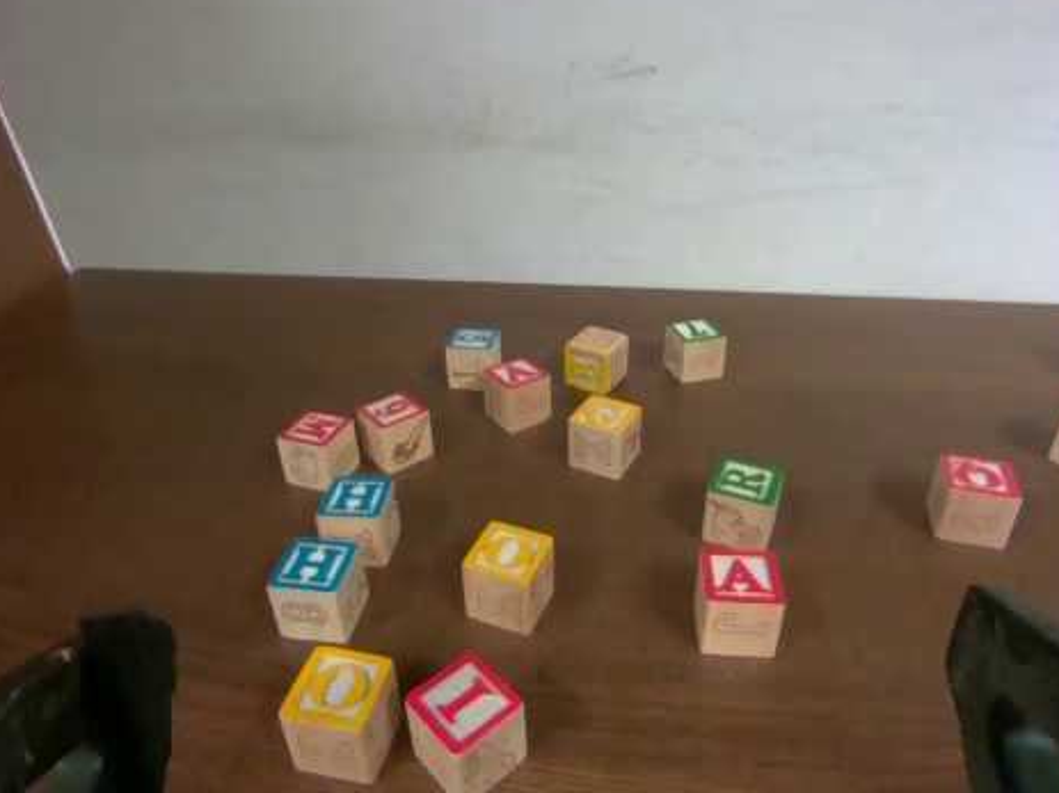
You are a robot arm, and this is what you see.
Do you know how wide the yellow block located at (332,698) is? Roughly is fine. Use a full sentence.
Width-wise, the yellow block located at (332,698) comes in at 1 in.
